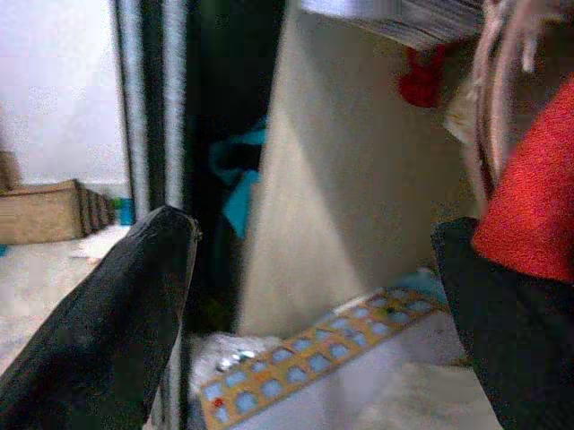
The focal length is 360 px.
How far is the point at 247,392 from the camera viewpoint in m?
0.500

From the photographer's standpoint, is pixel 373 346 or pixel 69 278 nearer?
pixel 373 346

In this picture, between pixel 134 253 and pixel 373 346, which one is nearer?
pixel 134 253

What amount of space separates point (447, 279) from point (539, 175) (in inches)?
1.32

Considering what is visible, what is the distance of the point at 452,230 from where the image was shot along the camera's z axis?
3.28 inches

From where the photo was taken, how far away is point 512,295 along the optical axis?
0.061 metres

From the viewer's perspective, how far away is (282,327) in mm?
642

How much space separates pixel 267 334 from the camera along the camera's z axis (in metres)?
0.636

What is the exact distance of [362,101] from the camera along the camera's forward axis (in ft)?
1.348

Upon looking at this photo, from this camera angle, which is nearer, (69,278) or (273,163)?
(273,163)

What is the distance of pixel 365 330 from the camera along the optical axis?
1.786 feet

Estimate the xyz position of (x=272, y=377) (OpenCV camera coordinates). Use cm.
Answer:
(-1.9, 23.1, 51.3)

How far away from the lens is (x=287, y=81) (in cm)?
38.1

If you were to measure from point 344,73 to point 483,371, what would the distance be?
0.360 metres

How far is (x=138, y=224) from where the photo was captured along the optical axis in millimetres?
83

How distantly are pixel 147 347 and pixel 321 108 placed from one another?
370mm

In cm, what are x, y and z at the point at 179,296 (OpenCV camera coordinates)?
(-2.5, 2.0, 8.6)

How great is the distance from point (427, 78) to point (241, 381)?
1.524 ft

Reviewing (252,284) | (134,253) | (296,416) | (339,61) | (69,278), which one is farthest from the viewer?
(69,278)

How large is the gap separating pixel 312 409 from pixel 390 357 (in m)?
0.122

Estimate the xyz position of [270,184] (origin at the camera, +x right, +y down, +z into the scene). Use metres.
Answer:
(-0.019, -0.034, 0.455)

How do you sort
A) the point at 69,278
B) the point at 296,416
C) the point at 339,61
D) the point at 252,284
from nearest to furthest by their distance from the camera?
the point at 339,61
the point at 296,416
the point at 252,284
the point at 69,278

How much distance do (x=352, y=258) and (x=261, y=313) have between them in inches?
6.90
